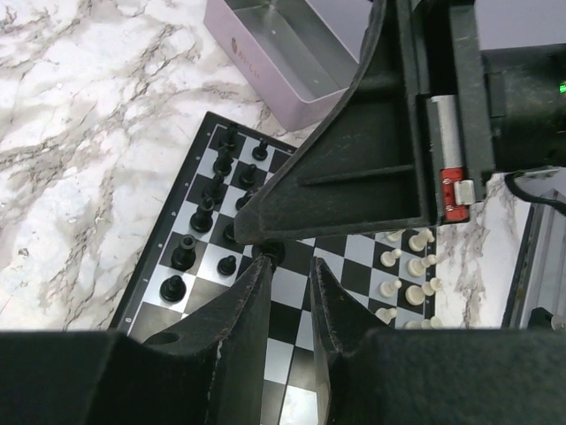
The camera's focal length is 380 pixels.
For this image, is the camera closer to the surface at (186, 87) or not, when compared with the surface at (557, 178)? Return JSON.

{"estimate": true}

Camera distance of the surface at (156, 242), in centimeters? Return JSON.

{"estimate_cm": 32.5}

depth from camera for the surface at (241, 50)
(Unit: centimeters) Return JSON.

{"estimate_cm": 44.5}

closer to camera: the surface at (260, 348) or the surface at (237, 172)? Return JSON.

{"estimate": "surface at (260, 348)"}

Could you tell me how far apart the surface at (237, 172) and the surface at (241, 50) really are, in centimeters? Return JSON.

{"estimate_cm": 16.0}

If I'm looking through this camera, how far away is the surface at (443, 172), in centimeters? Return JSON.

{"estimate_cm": 14.3}

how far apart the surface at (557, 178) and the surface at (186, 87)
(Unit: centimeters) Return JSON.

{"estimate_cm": 53.7}

